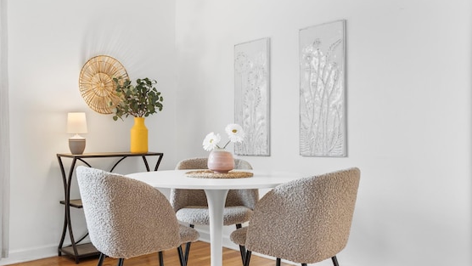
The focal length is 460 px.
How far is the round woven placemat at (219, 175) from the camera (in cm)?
246.7
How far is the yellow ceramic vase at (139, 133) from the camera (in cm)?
402.7
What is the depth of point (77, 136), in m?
3.705
